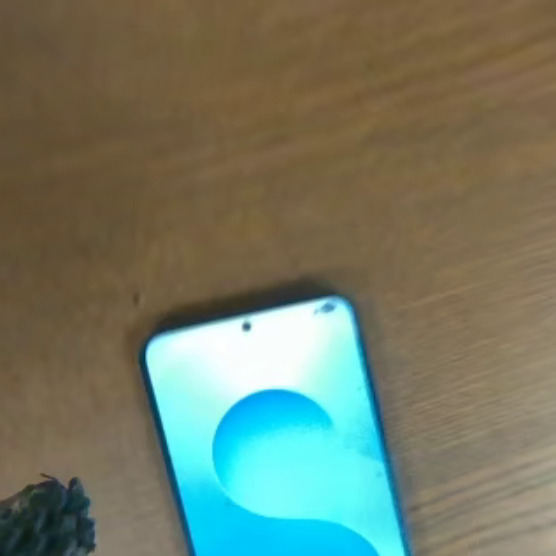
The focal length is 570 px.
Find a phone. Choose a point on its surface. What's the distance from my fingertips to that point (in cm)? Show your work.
Where the fingertips would meet: pixel (351, 518), depth ~ 9.5 cm
Phone: pixel (256, 376), depth ~ 19.5 cm
Ahead = object depth - fingertip depth = 19.5 - 9.5 = 10.0 cm
Right of the fingertips ~ -3.3 cm
Down from the fingertips ~ -1.3 cm
Straight-line distance = sqrt(ahead**2 + right**2 + down**2) = sqrt(10.0**2 + (-3.3)**2 + (-1.3)**2) = 10.6 cm
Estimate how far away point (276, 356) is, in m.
0.195
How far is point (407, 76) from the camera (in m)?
0.203
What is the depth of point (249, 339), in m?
0.194
